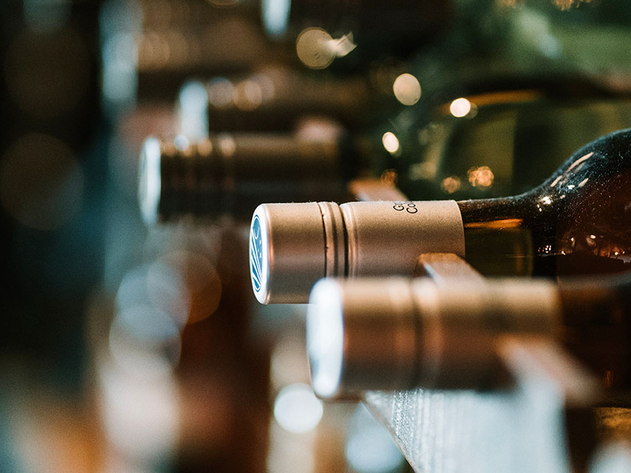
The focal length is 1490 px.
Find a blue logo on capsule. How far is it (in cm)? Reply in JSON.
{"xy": [255, 253], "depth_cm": 40.9}
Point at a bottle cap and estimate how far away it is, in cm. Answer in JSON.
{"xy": [417, 332], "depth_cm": 33.4}
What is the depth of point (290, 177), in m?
0.521
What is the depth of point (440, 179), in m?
0.580
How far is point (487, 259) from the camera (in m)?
0.428
